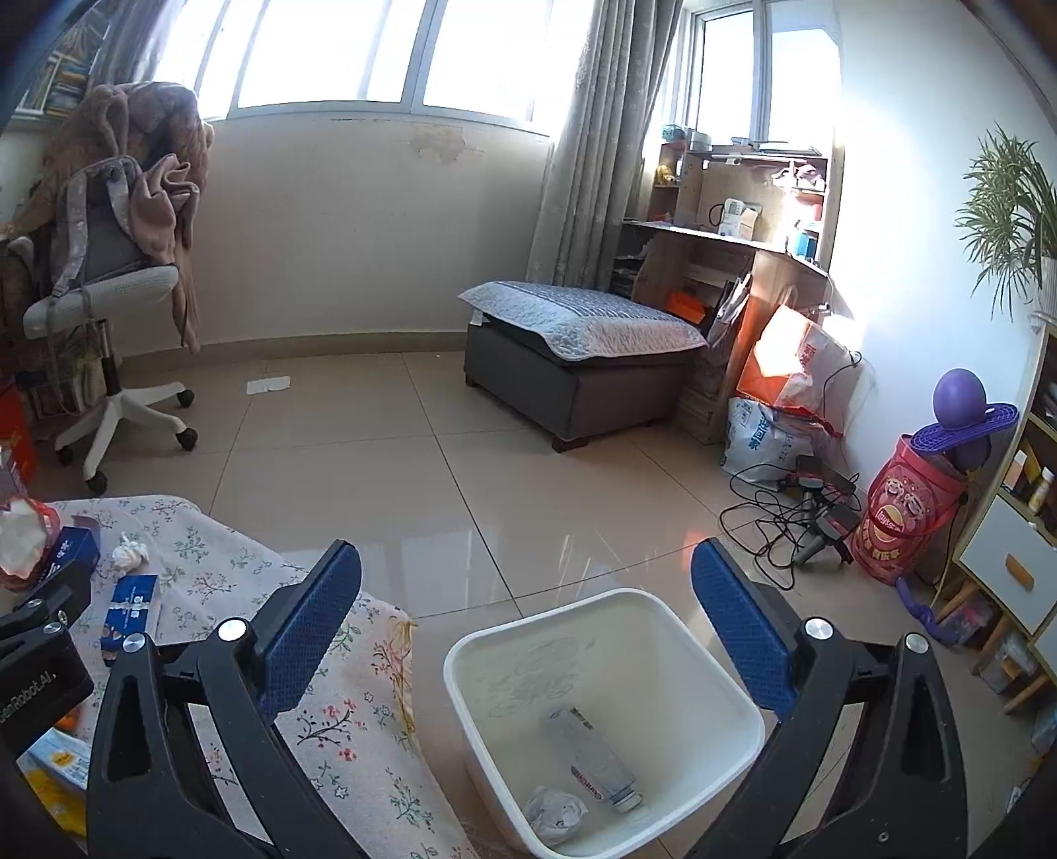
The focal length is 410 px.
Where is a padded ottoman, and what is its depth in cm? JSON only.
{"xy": [581, 350], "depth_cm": 95.4}
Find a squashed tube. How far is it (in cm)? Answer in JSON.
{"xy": [590, 756], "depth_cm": 38.6}
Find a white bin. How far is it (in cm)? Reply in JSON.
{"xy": [627, 683], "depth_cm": 39.1}
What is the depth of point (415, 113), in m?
1.23
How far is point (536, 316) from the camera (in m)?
1.05
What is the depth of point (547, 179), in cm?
138.4
